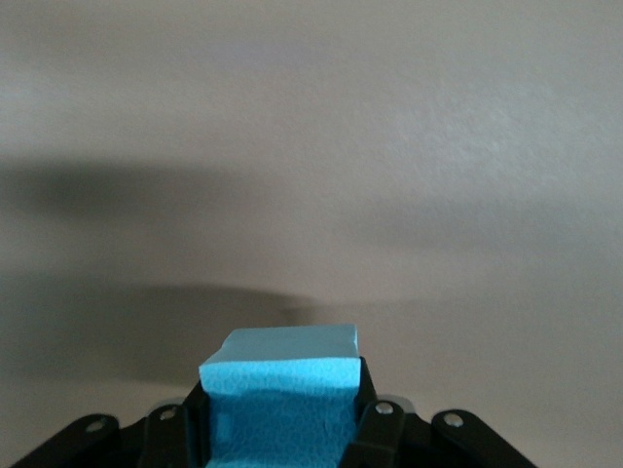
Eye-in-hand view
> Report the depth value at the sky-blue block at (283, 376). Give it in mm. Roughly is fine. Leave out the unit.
124
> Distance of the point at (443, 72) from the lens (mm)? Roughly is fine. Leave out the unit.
211
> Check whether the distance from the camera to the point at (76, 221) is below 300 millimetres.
yes
